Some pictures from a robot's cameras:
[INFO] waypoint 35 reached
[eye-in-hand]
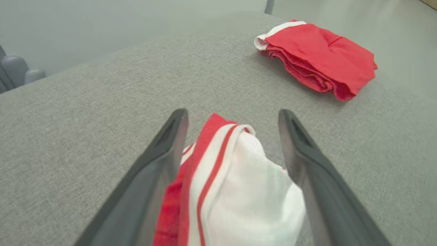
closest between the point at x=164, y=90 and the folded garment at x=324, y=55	point at x=164, y=90
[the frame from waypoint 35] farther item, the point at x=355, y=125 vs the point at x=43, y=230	point at x=355, y=125
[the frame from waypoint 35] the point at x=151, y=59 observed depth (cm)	28.2
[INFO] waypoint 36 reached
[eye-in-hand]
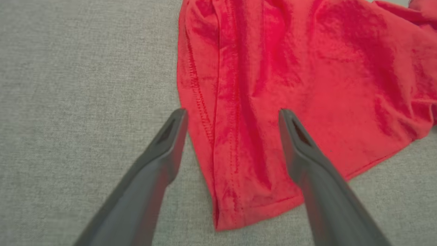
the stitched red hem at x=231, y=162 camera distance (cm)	15.1
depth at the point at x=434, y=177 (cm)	17.4
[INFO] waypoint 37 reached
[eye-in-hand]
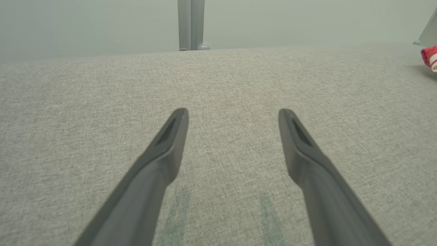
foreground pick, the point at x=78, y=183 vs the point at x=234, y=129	point at x=78, y=183
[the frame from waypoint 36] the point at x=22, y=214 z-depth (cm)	12.4
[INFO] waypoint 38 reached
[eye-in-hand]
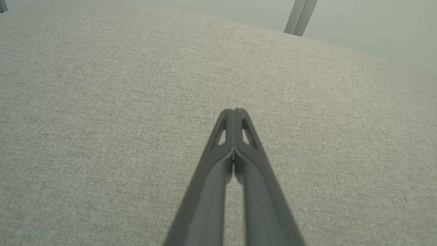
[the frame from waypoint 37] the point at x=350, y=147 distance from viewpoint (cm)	16.9
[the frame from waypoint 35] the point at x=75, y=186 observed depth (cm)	16.7
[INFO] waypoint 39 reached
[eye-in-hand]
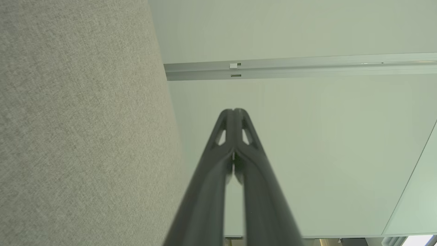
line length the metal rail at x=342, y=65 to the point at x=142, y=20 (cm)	60.3
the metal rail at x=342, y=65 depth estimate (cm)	66.9
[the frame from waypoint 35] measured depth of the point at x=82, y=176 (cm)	17.2
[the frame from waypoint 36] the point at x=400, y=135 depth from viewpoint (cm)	17.9
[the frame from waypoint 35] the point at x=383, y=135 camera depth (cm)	27.0
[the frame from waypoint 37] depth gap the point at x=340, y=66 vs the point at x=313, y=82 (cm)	4.0
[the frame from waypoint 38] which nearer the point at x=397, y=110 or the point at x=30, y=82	point at x=30, y=82
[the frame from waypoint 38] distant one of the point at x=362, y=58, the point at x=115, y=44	point at x=362, y=58
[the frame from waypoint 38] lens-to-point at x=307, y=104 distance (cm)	25.0
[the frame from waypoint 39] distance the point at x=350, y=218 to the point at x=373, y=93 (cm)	70.6
